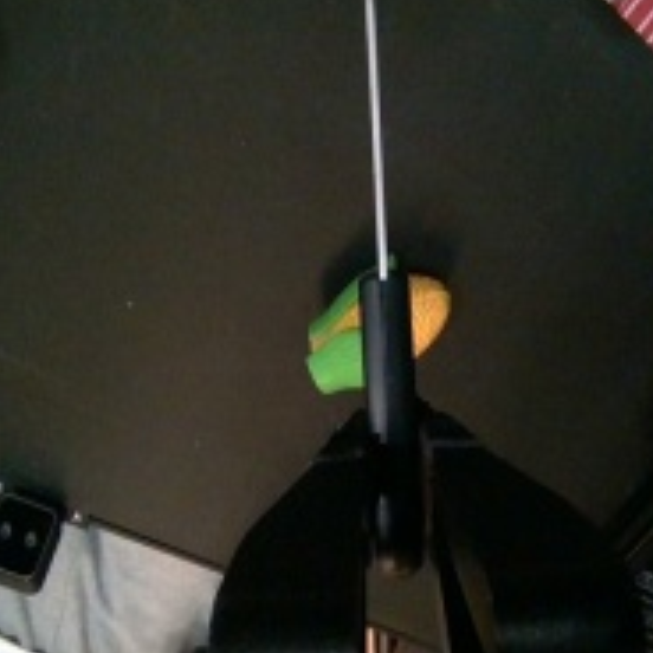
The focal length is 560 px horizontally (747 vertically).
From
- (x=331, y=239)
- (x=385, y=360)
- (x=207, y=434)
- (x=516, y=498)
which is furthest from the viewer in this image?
(x=207, y=434)

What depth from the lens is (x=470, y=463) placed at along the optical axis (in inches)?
4.16

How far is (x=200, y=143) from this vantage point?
29.2cm

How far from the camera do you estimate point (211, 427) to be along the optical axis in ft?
1.266

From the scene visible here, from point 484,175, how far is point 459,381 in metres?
0.104

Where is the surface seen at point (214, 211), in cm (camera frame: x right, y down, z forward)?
(-6.0, -4.6, 30.9)

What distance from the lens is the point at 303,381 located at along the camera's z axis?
1.173 ft

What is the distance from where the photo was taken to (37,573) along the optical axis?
41.5 centimetres

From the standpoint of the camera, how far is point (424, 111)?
0.887 ft

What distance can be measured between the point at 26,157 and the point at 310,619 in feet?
0.977

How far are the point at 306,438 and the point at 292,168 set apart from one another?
0.481ft

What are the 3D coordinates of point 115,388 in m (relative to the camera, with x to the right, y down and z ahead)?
(-0.139, 0.031, 0.378)

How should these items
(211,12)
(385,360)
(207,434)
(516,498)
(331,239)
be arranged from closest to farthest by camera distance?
(516,498), (385,360), (211,12), (331,239), (207,434)

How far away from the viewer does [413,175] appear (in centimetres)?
28.6

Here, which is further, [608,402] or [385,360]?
[608,402]

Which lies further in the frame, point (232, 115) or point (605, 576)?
point (232, 115)

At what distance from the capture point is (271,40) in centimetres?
26.5

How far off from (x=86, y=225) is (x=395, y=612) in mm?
328

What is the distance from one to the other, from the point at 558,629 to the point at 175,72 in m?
0.262

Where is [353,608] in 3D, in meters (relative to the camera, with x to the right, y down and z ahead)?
(0.004, 0.028, 0.072)

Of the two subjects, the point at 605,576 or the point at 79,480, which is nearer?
the point at 605,576

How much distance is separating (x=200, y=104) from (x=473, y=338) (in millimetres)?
178

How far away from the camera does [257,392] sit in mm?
365
